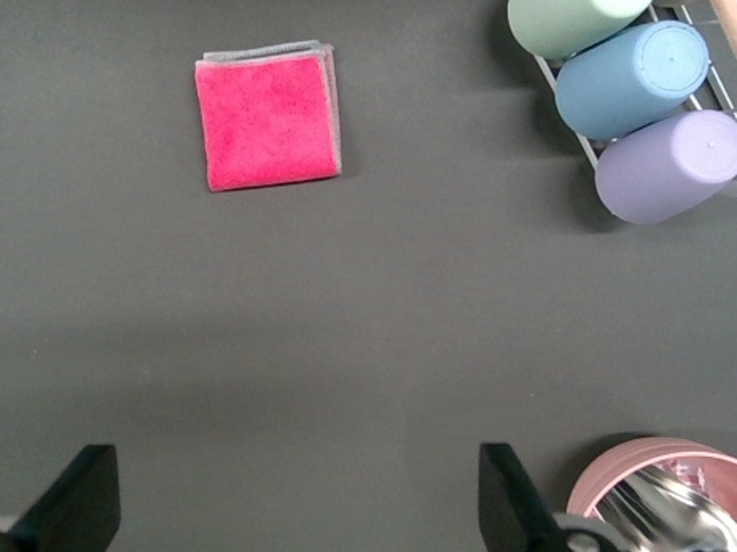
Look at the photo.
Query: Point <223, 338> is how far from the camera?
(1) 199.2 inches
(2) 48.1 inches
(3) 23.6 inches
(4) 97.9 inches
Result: 3
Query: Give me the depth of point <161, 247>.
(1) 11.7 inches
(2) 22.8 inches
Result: 2
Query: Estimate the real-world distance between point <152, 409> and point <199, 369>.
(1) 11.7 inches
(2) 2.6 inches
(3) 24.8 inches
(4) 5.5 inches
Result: 2
